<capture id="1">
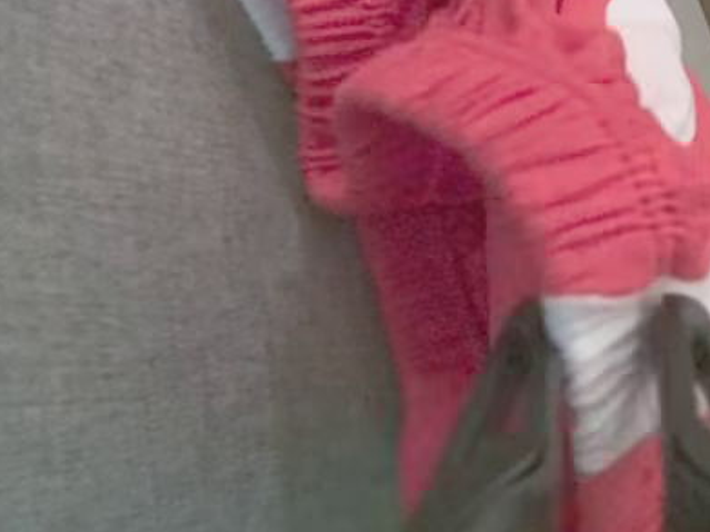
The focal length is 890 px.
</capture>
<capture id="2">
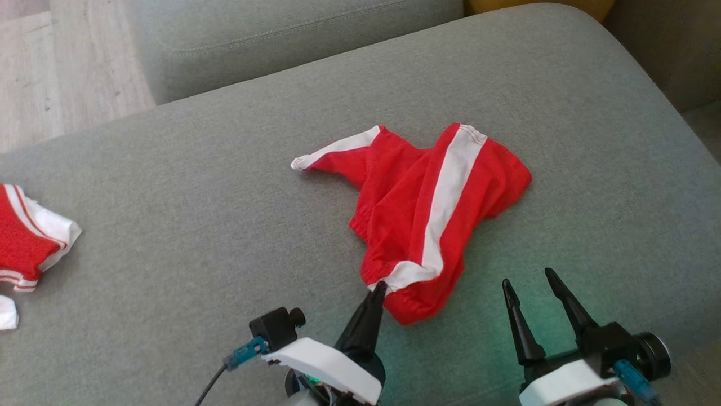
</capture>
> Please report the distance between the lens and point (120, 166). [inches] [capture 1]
6.5
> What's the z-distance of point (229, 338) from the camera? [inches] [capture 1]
6.9
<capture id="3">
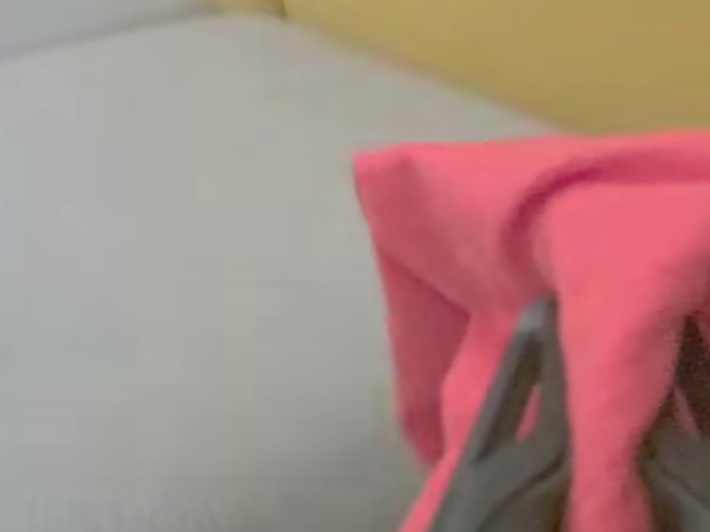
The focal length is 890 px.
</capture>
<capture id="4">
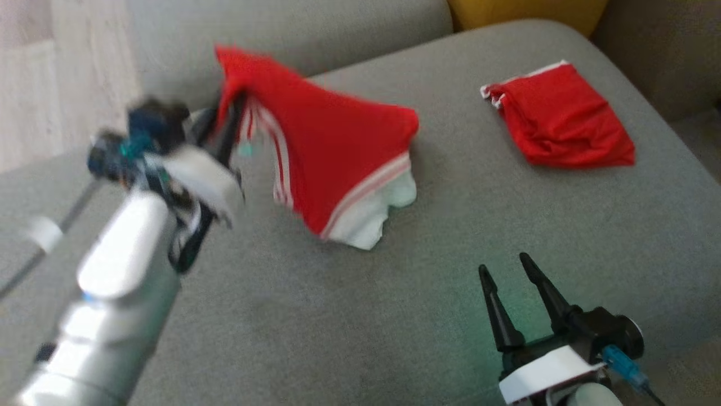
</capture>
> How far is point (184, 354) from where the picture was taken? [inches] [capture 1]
6.6
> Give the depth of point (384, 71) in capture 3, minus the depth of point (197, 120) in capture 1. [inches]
34.9
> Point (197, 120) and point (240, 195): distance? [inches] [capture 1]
0.6
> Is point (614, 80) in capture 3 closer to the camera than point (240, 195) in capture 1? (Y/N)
N
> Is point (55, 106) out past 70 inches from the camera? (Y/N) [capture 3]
N
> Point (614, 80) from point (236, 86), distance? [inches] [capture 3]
17.4
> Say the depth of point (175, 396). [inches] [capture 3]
21.8
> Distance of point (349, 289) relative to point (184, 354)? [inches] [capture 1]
2.0
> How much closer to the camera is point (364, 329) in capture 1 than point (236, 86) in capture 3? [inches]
33.3
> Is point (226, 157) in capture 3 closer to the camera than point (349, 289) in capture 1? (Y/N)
N
